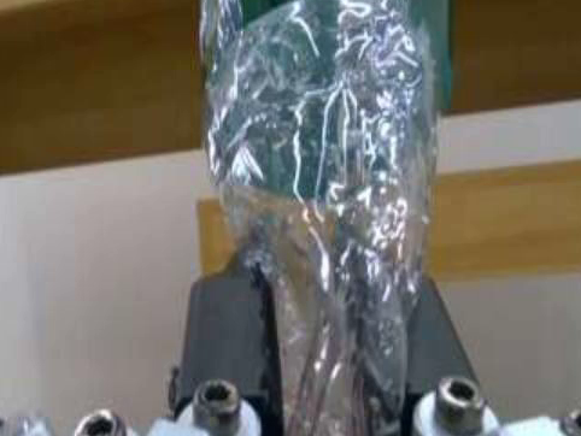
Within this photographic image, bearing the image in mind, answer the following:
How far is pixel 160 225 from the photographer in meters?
1.238

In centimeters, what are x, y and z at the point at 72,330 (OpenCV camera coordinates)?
(-48.8, 18.9, 127.0)

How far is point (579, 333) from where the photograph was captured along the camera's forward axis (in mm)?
1179

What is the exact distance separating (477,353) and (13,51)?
3.140 ft

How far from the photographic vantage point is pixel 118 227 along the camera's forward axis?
124.8 cm

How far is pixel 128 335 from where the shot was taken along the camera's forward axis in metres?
1.256

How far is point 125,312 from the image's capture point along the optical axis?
1.255 meters

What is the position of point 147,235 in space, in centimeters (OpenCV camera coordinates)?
(-30.8, 2.9, 124.2)

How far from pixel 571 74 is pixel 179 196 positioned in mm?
741

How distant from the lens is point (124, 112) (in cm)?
93.4

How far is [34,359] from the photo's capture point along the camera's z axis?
1.284m

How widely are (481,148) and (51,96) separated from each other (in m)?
0.788

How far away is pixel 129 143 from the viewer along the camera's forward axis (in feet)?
3.063

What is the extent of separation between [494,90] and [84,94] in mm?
629

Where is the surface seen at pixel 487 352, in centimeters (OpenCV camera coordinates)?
(39.3, 20.4, 118.7)

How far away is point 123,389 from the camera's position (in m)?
1.262

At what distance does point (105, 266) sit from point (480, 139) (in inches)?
31.38
